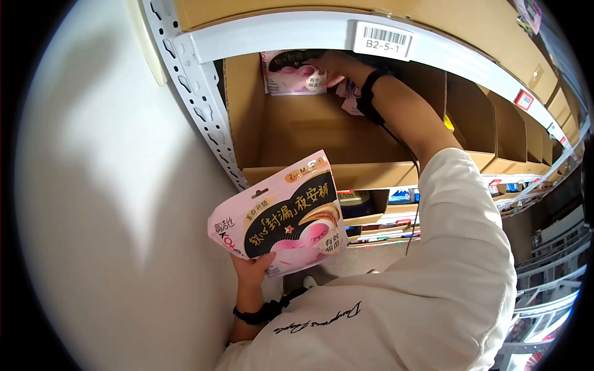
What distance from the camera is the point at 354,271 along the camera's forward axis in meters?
1.477

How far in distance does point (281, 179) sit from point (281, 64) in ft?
1.289

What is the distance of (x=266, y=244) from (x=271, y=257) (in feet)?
0.116

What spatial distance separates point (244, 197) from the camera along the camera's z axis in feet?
0.870

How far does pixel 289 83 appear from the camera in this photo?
531 millimetres

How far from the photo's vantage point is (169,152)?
241 mm

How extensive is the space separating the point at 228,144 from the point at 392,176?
327 mm

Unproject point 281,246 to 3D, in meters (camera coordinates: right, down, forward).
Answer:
(-0.039, 0.098, 0.283)

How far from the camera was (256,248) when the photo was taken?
0.276m

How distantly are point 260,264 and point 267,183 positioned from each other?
0.144 meters

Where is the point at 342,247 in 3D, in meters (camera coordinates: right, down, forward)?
(0.069, 0.125, 0.352)

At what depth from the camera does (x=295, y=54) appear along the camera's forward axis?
0.444 m

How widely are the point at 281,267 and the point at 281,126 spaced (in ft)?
1.226

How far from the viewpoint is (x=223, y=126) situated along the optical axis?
27.2 centimetres

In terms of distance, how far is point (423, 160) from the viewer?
248mm

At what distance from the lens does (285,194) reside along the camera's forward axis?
0.883ft

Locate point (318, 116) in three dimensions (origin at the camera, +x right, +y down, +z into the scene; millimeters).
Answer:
(33, -191, 526)
